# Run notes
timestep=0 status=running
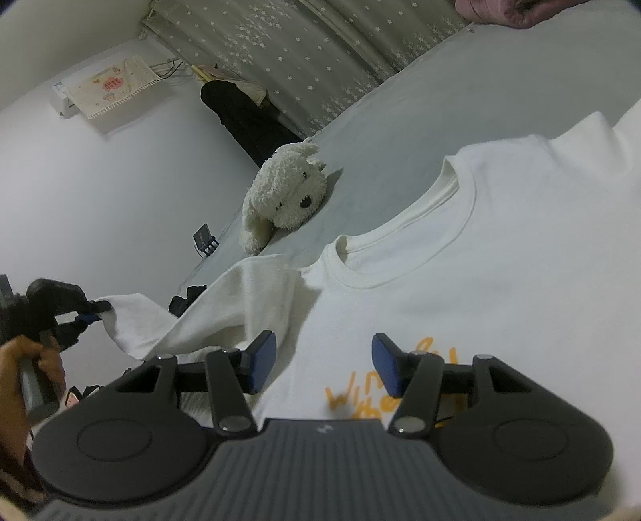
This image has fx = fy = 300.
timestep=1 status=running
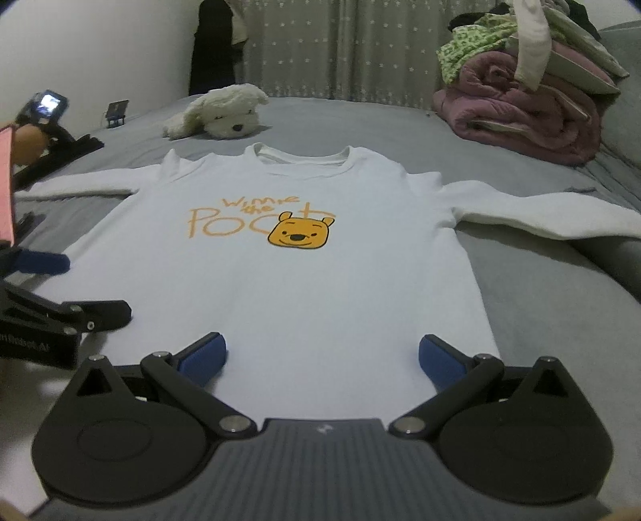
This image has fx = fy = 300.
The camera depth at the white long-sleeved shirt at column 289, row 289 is 18 cm.
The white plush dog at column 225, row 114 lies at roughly 53 cm from the camera.
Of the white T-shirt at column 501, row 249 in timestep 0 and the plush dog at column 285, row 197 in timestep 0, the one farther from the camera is the plush dog.
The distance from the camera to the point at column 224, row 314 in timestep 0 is 24 cm.
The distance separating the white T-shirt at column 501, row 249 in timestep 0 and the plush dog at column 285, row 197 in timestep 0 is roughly 38 cm.
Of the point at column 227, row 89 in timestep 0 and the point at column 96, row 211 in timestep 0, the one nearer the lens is the point at column 96, row 211 in timestep 0.
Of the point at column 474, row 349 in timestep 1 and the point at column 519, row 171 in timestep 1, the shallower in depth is the point at column 474, row 349 in timestep 1.
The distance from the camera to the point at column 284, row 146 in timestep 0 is 48 cm.
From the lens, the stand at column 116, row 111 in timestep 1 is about 96 cm away.
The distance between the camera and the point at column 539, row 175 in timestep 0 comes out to 13 cm.
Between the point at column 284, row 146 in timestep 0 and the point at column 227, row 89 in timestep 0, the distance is 219 cm.
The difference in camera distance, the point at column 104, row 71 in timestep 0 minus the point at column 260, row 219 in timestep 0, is 97 cm.
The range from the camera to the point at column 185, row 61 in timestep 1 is 191 cm.
